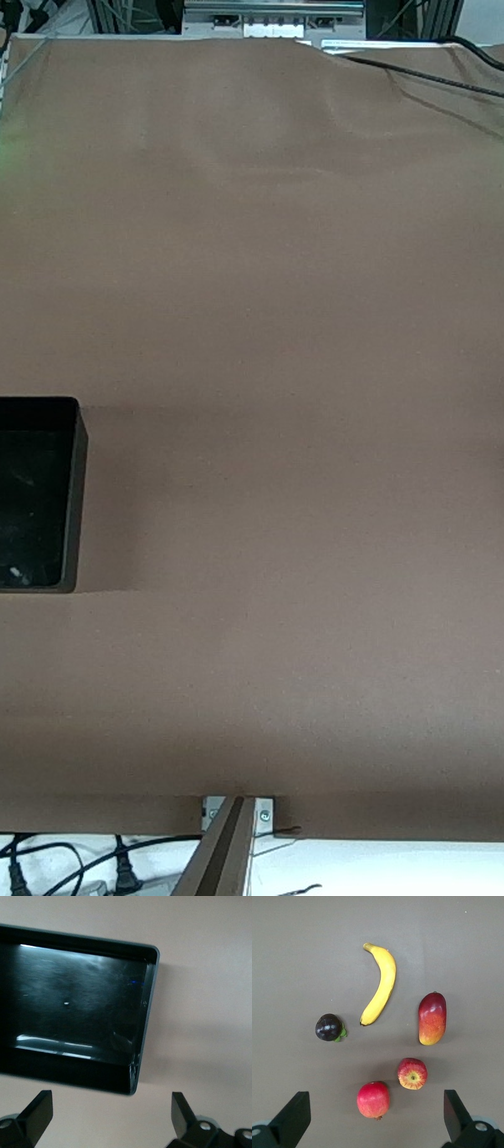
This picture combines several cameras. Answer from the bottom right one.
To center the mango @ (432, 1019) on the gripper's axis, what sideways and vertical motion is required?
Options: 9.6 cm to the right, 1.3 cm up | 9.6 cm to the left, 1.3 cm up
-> 9.6 cm to the right, 1.3 cm up
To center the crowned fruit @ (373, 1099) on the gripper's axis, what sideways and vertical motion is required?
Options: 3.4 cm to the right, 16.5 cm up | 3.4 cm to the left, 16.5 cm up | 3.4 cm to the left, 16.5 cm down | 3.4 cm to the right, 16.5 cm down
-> 3.4 cm to the left, 16.5 cm down
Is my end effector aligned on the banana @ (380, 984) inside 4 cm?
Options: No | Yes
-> No
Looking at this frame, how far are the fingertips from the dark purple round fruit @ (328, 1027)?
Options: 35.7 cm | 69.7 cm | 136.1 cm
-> 35.7 cm
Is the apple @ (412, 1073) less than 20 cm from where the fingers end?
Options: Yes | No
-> No
